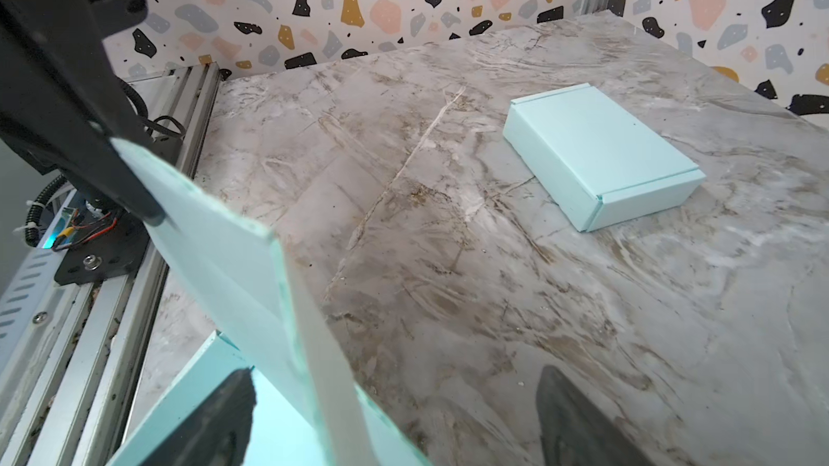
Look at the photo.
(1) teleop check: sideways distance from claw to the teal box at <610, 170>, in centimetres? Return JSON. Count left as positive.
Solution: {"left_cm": -19.3}
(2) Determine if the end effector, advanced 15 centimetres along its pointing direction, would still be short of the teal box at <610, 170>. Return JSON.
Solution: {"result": true}
